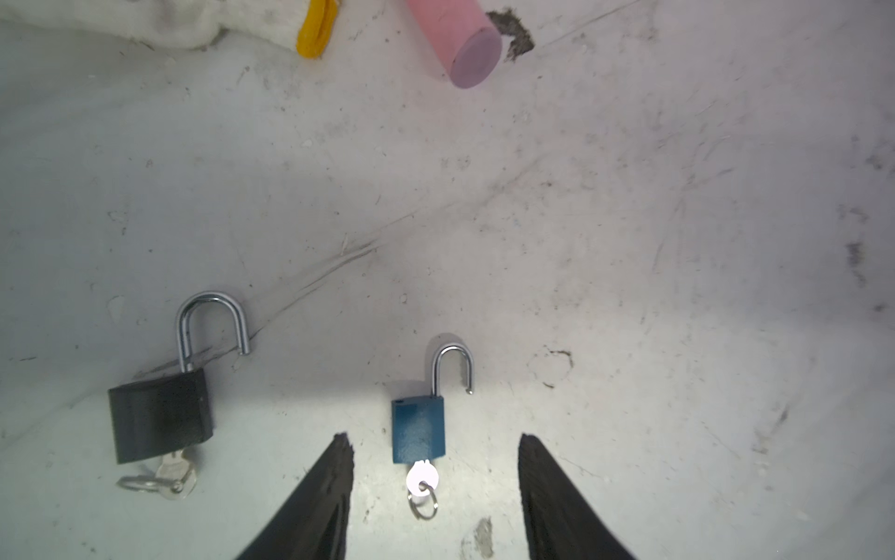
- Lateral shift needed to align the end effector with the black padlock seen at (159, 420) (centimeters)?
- left 11.2 centimeters
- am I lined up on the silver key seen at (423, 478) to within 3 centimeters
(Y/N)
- N
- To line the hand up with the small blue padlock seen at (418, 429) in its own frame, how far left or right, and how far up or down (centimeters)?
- left 0.8 centimeters and down 3.4 centimeters
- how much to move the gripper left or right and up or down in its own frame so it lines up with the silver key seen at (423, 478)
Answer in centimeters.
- left 0.7 centimeters and down 6.1 centimeters
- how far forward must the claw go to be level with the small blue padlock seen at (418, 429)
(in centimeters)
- around 3.6 centimeters
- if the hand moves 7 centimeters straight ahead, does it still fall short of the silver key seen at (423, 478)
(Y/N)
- N
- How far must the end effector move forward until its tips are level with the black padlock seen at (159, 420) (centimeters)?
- around 2.9 centimeters
